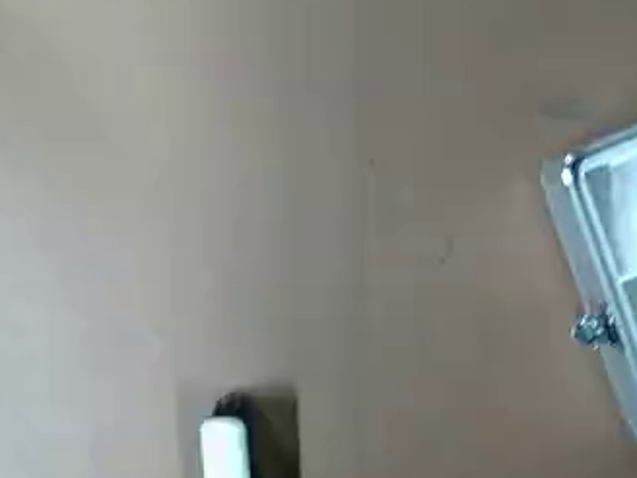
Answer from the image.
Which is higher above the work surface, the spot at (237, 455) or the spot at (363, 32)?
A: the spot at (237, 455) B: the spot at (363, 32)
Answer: A
